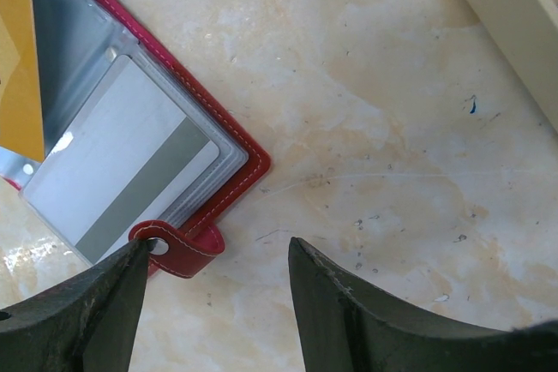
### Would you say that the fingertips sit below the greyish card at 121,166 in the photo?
Yes.

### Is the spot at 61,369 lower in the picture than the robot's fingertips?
Yes.

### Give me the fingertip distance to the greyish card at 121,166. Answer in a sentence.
The separation between the fingertips and the greyish card at 121,166 measures 2.1 inches.

